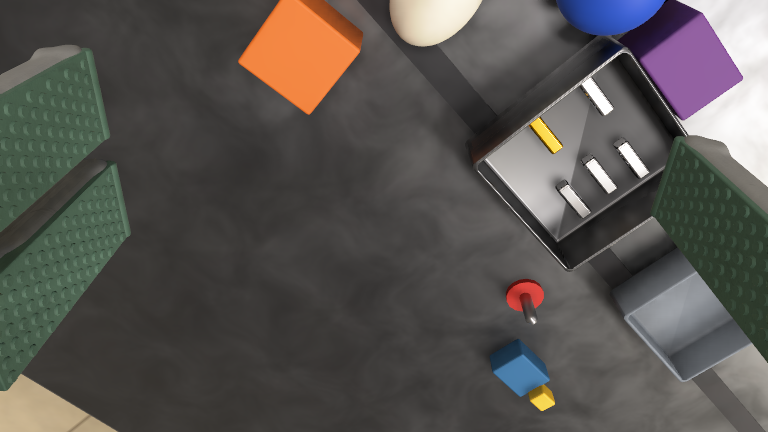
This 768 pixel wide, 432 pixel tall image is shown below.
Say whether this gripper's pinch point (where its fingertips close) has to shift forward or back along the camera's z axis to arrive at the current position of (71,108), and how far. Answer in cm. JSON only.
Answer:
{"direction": "back", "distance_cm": 2.4}

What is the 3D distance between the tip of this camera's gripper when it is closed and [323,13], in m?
0.214

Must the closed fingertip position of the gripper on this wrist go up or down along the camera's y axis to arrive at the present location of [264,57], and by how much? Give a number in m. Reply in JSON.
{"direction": "up", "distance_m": 0.081}

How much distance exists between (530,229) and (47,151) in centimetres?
33.2

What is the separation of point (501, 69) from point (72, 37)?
295 millimetres

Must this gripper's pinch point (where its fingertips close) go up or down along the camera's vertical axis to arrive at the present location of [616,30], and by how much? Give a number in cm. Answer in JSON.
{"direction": "up", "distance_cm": 9.2}

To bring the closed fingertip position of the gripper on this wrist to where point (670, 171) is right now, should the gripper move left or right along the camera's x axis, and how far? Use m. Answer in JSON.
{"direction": "right", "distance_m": 0.083}

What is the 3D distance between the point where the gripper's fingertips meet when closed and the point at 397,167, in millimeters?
270

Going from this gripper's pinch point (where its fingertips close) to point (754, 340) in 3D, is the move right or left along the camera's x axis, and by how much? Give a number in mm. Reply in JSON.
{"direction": "right", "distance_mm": 82}

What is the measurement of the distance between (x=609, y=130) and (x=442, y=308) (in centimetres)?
20.5

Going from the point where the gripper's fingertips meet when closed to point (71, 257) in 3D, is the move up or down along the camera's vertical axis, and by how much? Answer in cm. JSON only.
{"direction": "down", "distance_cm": 2.7}

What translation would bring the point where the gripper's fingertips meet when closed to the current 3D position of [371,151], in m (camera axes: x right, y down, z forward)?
(-0.011, -0.032, 0.263)

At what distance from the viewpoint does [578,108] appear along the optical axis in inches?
16.19

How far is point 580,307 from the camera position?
20.14 inches

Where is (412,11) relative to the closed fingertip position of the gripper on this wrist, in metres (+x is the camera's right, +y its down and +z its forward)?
(0.015, -0.103, 0.164)

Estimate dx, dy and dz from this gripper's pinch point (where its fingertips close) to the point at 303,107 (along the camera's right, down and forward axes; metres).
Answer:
(-0.053, -0.053, 0.198)

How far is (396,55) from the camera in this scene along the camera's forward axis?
0.400 metres

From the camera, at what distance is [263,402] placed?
0.581 meters

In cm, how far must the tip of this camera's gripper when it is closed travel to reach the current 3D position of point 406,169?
27.1

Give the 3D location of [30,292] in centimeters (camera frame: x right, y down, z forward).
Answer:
(-8.3, 1.8, 13.7)
